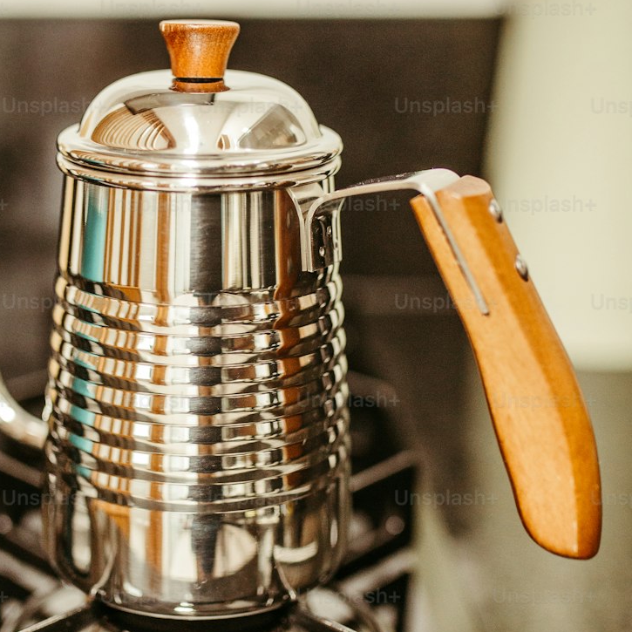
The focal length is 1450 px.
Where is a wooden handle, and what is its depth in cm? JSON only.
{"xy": [521, 372], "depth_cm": 44.4}
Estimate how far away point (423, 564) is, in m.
0.611
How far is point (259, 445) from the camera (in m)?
0.481
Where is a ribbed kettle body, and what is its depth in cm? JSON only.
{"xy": [194, 400], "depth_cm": 47.3}
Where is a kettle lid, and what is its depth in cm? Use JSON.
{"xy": [197, 118], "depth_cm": 46.4}
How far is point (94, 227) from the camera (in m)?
0.480
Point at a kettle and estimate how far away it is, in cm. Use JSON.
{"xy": [239, 345], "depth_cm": 47.5}
